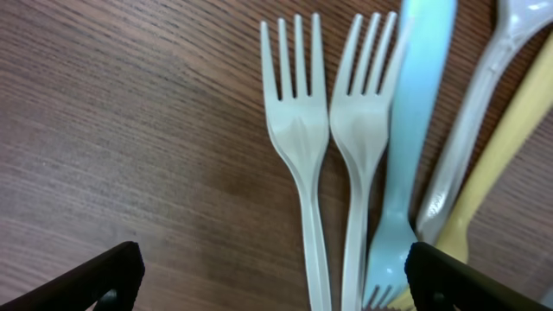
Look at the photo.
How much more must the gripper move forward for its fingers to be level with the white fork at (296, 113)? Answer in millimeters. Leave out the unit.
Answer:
49
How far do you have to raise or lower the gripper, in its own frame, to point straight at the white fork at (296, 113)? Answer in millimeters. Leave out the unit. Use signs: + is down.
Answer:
-34
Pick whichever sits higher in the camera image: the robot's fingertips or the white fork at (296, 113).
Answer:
the white fork at (296, 113)
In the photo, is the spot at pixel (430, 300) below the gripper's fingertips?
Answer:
yes
